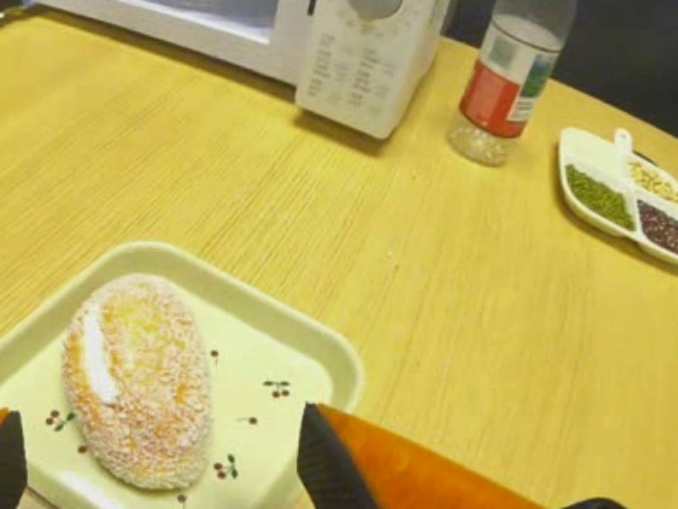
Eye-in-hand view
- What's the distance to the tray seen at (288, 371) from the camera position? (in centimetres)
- That's 26.4 centimetres.
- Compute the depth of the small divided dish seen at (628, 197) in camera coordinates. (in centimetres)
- Approximately 44.8 centimetres.
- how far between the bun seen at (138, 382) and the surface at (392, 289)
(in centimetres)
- My estimate is 17.2 centimetres.
